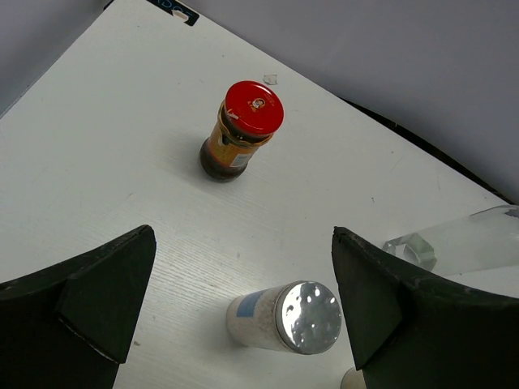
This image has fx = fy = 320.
what's the forward distance to the red-lidded jar at pixel (251, 113) from the fingertips along the tool axis
(in cm)
The red-lidded jar at pixel (251, 113) is 19.2 cm ahead.

What is the separation between the fingertips and the blue label at pixel (246, 308)? (in cm)
approx 20.1 cm

Tell me which way, left or right, the TCP should go for the small pale container at pixel (293, 318).
Hmm, right.

In which direction and by how much should the end effector translate sideways to align with the red-lidded jar at pixel (251, 113)? (in cm)
0.2 cm right, more or less.

